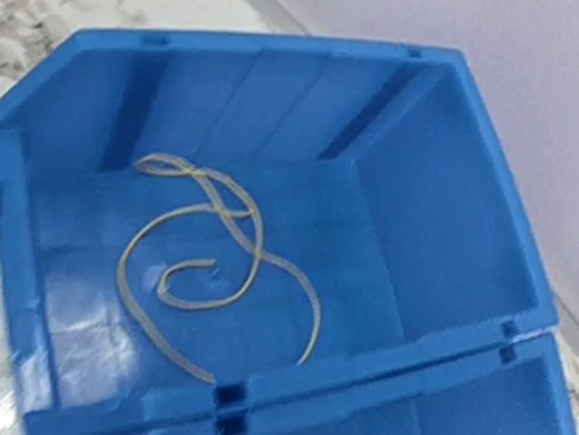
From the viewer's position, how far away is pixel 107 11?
37.3 centimetres

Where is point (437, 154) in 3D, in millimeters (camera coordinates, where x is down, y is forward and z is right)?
(-34, 331, 81)

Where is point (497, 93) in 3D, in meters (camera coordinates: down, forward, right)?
(-0.082, 0.395, 0.142)

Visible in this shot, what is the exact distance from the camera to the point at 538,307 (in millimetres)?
273

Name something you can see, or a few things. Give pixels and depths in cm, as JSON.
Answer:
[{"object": "bin", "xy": [16, 261], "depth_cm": 23.7}]

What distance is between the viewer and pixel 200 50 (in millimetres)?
247

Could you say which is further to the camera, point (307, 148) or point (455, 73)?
point (307, 148)

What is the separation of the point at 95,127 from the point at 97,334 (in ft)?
0.335

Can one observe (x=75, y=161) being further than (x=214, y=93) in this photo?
Yes

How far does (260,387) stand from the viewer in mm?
201

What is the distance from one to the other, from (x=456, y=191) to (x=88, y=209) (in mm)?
195

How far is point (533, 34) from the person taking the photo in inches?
13.89

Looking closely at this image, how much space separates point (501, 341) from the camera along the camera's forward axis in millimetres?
255

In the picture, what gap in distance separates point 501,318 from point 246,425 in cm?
12.7

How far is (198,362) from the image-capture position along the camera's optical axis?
30.7 centimetres

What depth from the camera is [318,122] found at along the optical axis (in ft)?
1.106

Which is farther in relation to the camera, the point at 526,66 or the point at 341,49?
the point at 526,66

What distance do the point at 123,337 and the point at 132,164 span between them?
0.304 ft
